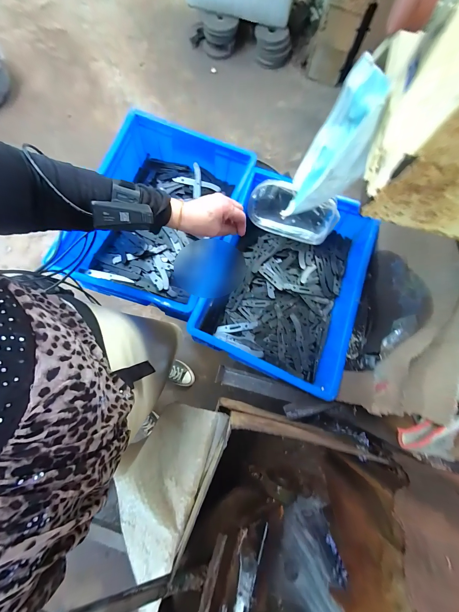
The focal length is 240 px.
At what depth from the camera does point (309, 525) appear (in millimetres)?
462

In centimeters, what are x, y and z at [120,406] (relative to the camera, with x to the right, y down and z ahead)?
(-10.8, 9.9, 24.0)

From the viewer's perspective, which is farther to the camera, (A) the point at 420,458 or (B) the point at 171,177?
(B) the point at 171,177

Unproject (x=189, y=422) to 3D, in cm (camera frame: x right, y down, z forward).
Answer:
(-8.8, 25.6, 53.2)

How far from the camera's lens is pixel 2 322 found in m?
0.166

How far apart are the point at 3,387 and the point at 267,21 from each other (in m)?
2.086

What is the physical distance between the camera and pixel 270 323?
54.0 centimetres

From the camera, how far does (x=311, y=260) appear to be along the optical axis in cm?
58.1

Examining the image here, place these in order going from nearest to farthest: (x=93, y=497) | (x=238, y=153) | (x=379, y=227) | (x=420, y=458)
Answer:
(x=93, y=497), (x=420, y=458), (x=379, y=227), (x=238, y=153)

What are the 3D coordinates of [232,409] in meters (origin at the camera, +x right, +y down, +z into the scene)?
(0.006, 0.197, 0.460)

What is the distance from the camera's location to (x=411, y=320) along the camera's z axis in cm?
36.0

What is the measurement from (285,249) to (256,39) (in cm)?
165.9

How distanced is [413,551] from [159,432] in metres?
0.472

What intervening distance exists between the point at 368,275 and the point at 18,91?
2128 mm

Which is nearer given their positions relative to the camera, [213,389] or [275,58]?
[213,389]

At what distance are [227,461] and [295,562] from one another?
18.5 cm

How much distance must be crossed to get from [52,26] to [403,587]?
107.40 inches

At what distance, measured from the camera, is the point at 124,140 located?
54.9 centimetres

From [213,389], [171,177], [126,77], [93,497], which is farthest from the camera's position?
[126,77]

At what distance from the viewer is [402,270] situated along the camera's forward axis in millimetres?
407

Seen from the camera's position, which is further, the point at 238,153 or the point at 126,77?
the point at 126,77

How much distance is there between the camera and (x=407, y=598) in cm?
25.4

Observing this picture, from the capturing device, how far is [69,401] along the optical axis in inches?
6.98
